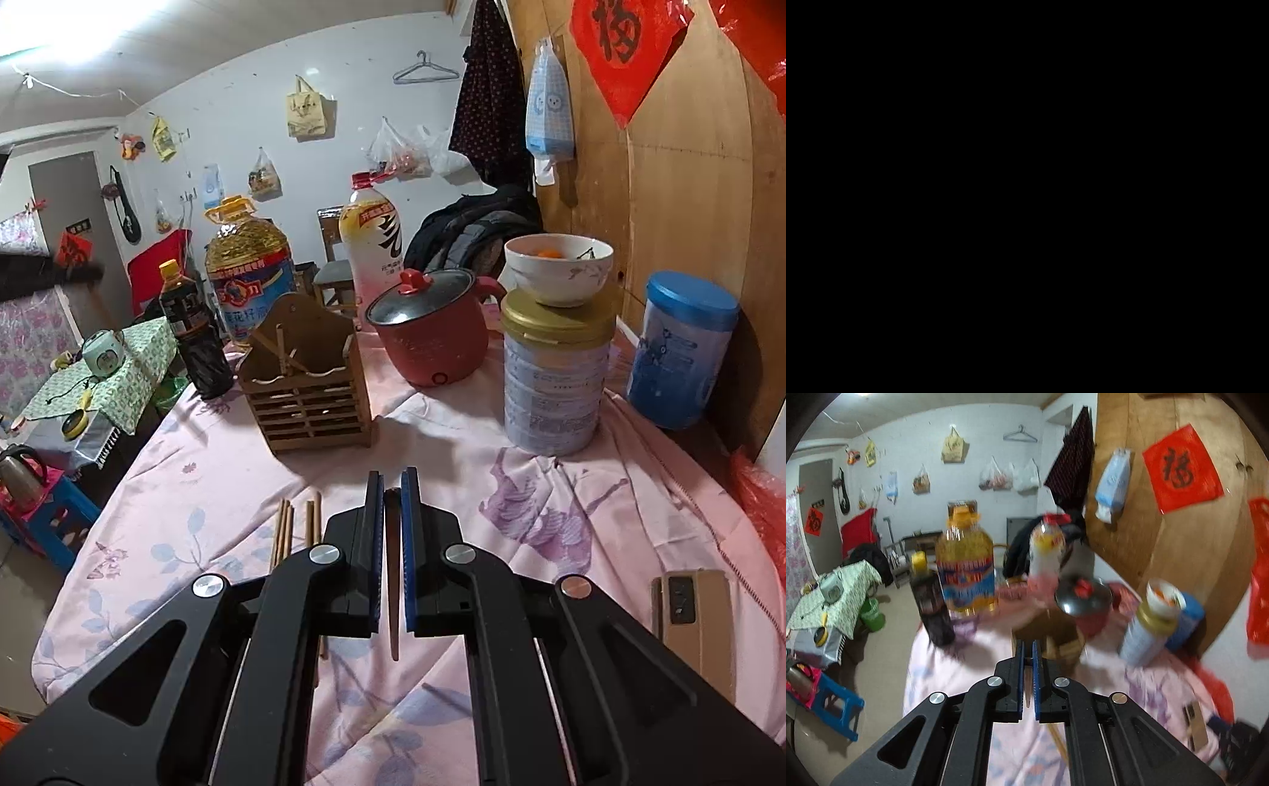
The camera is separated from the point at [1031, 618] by 36.0 centimeters.
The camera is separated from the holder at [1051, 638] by 39.8 centimeters.
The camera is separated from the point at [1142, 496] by 63.9 centimeters.
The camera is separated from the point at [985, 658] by 47.3 centimeters.
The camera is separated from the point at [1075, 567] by 141.9 centimeters.
